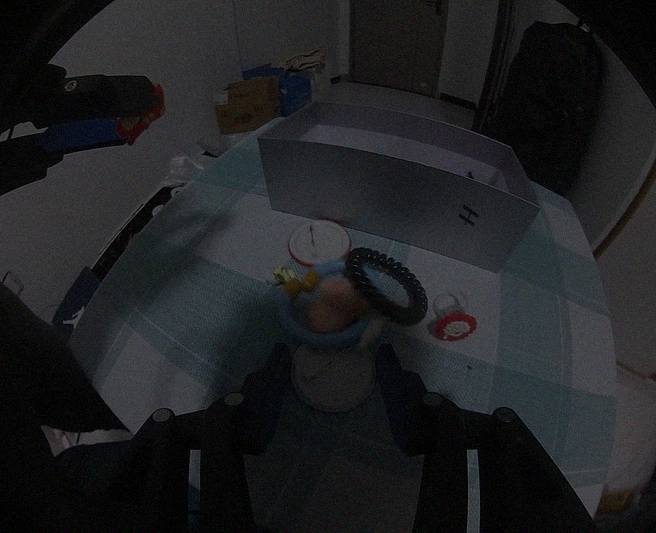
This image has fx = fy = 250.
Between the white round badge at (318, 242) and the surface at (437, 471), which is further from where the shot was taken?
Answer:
white round badge at (318, 242)
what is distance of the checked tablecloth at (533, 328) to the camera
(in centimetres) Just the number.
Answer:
13.0
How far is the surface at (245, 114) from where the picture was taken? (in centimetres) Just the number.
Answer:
85.5
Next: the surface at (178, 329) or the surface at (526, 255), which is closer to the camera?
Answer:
surface at (178, 329)
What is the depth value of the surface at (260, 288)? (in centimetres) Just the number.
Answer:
15.0
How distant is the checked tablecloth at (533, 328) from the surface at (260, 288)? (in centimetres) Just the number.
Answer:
18.4
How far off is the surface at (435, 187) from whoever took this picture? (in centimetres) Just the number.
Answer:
12.7
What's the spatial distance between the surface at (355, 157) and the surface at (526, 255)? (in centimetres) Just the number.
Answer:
16.0
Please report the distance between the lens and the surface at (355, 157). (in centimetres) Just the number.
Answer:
13.1
